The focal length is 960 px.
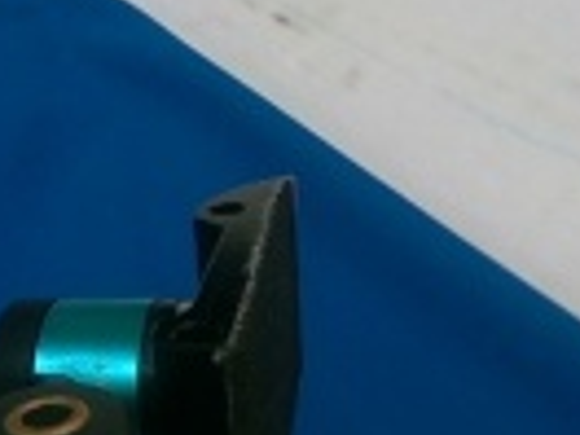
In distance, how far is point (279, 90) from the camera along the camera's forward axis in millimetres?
248

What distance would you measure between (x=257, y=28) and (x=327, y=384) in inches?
4.62

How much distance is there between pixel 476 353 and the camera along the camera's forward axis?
0.603ft

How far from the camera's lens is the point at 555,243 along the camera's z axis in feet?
0.667

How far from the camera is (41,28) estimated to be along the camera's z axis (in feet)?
0.892

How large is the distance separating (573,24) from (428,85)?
0.044m

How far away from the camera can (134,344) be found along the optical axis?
8.5 centimetres

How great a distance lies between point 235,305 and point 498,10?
0.192 m

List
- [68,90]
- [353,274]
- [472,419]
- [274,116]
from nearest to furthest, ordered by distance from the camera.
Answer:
[472,419]
[353,274]
[274,116]
[68,90]

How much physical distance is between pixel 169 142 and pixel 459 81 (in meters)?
0.074

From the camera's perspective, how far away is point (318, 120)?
0.785 ft

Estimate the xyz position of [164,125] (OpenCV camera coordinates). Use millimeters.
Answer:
(-30, -22, 237)

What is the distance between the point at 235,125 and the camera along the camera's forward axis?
0.232 m

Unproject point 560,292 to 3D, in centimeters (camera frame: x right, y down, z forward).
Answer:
(5.7, 1.6, 19.5)

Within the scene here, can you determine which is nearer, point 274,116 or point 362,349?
point 362,349

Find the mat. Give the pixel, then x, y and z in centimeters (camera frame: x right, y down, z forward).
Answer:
(450, 406), at (3.0, 3.6, 17.7)

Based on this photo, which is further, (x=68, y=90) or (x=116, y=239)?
(x=68, y=90)

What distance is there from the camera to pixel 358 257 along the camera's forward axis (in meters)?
0.204
